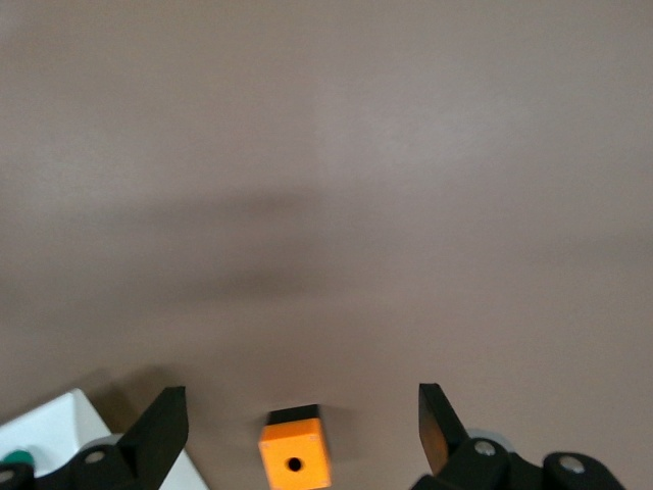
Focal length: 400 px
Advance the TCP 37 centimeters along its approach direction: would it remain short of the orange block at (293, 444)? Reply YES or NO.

NO

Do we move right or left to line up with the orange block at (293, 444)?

left

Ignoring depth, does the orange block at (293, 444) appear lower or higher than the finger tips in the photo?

lower

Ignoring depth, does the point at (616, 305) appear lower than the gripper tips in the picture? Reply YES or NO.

NO

